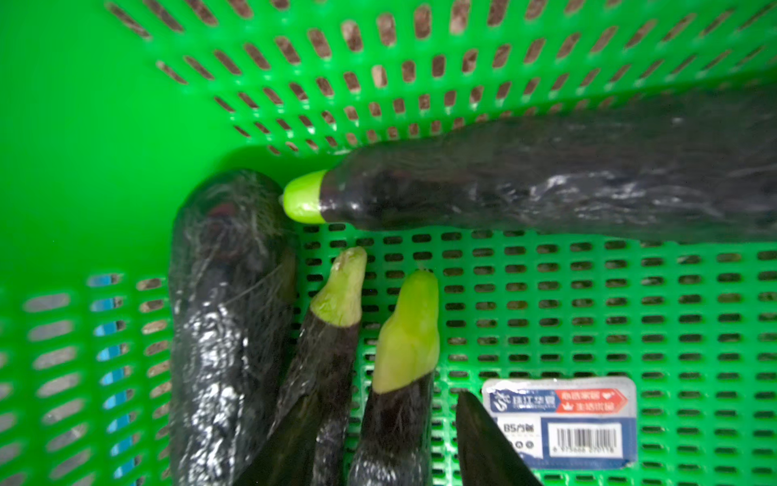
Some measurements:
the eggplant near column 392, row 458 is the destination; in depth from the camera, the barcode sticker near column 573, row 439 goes closer
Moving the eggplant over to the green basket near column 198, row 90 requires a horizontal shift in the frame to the left.
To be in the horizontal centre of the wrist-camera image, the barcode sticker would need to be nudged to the left.
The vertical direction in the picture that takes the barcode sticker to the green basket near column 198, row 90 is up.
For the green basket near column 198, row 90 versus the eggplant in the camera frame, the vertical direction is up.
